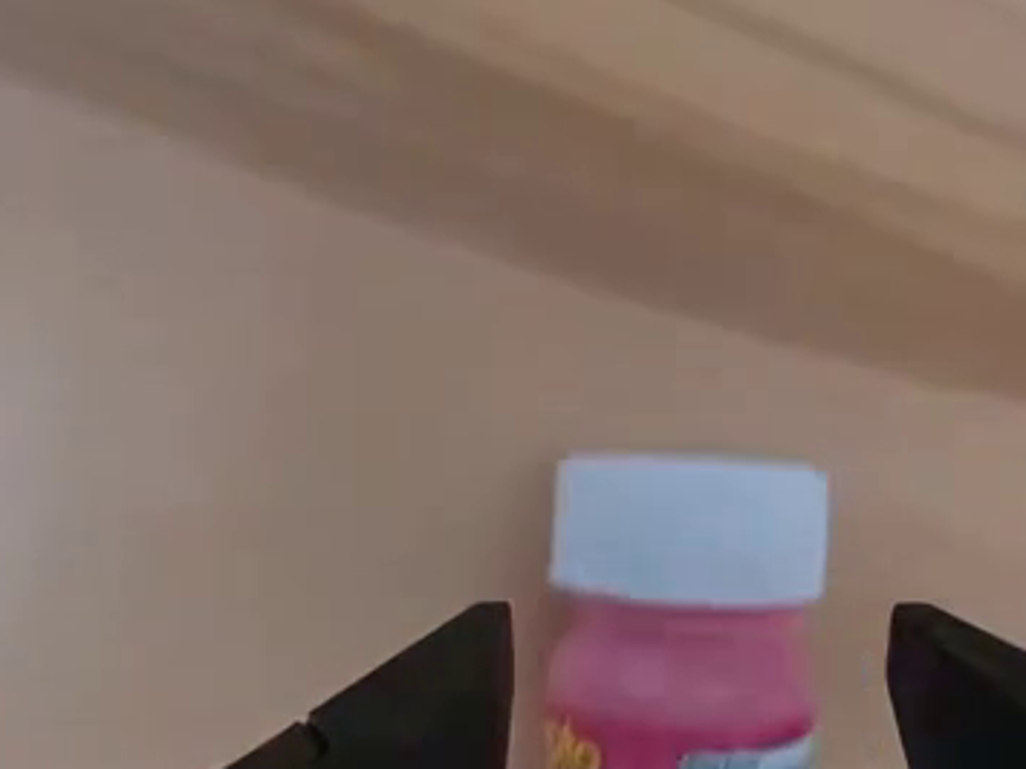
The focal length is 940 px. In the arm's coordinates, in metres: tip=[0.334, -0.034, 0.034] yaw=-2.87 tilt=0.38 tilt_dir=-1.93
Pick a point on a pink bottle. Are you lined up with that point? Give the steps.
Pink bottle: pixel (692, 533)
Spot straight below the gripper: (708, 633)
Gap right in the picture ≈ -0.001 m
Gap up in the picture ≈ 0.011 m
Picture right, in the arm's axes = (cos(yaw), sin(yaw)) = (cos(-2.87), sin(-2.87)) = (-0.963, -0.268)
Picture up, in the arm's axes = (-sin(yaw), cos(yaw)) = (0.268, -0.963)
Move = gap right × picture right + gap up × picture up = -0.001 × (-0.963, -0.268) + 0.011 × (0.268, -0.963) = (0.004, -0.010) m
Target = tip + move = (0.334, -0.034) + (0.004, -0.010) = (0.338, -0.044) m
Distance to move = √(0.004² + (-0.010)²) = 0.011 m
Lined up (within 0.02 m)? 0.011 < 0.02, so yes
